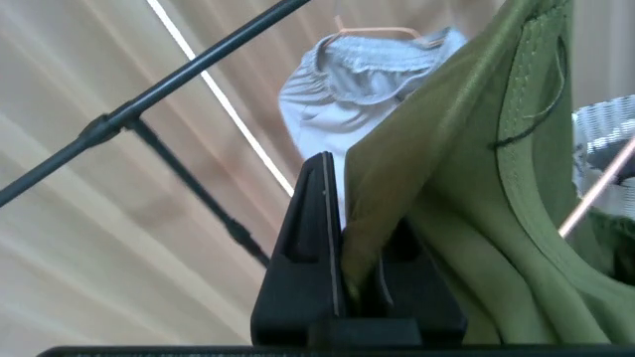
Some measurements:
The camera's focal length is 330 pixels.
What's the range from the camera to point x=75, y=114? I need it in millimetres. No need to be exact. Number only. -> 713
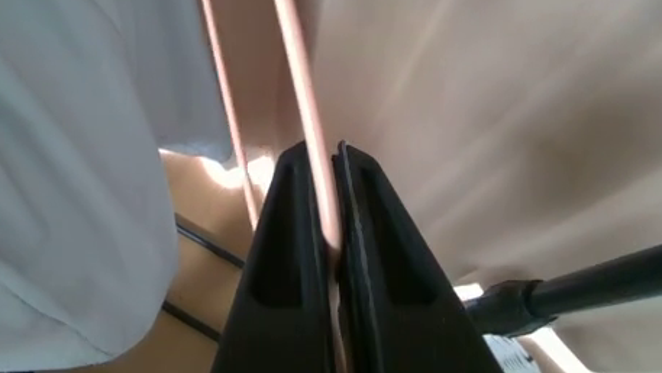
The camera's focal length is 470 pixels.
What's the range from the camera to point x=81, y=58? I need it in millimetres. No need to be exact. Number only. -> 302
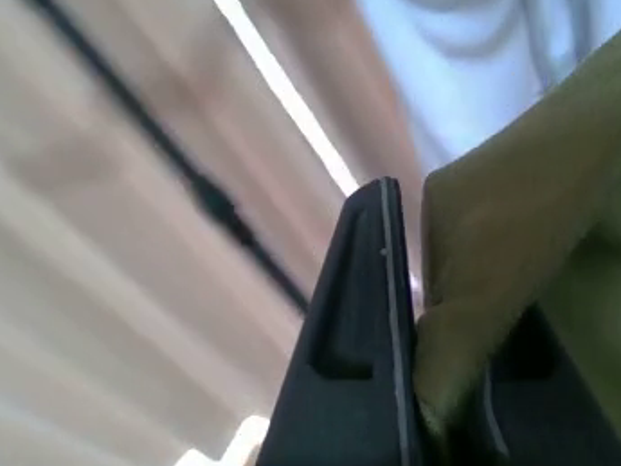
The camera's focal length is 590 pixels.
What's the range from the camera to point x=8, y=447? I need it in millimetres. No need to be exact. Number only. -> 1297
